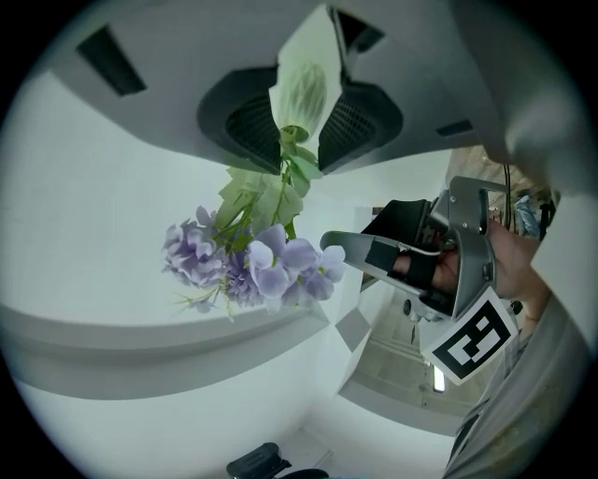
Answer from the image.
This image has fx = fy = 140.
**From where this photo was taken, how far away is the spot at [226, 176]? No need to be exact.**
45 centimeters

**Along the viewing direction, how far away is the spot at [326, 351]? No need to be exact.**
81 centimeters

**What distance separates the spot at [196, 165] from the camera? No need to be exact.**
37 centimeters

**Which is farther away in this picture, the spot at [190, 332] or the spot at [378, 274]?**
the spot at [190, 332]

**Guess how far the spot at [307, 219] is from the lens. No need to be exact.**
81 centimeters

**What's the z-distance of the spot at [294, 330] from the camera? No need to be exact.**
68 centimeters

